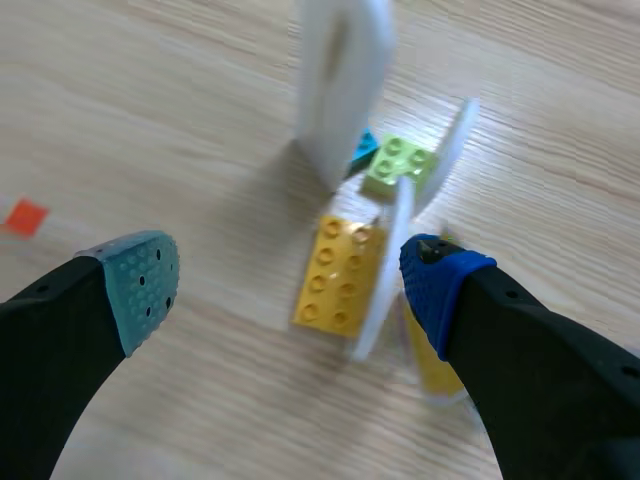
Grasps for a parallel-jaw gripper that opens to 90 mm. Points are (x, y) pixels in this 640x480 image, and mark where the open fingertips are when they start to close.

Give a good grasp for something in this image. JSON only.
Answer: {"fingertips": [[279, 321], [387, 339]]}

